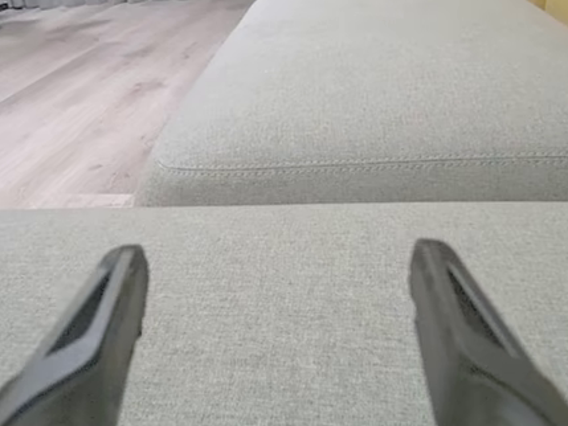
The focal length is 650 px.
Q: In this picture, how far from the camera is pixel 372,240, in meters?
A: 0.382 m.
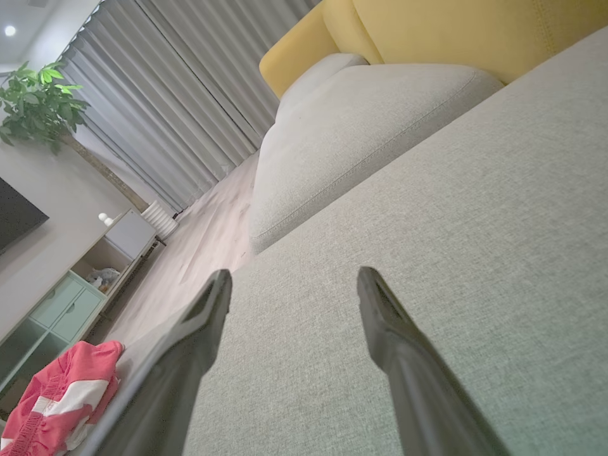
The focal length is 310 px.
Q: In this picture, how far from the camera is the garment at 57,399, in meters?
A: 0.368 m.
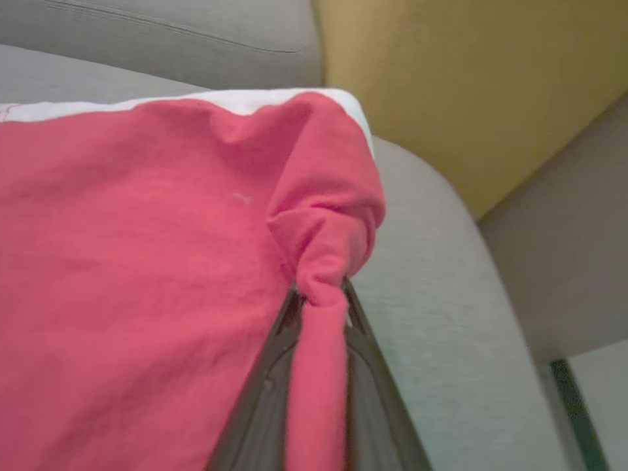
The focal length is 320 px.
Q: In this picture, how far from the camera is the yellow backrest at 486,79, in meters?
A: 0.337 m.
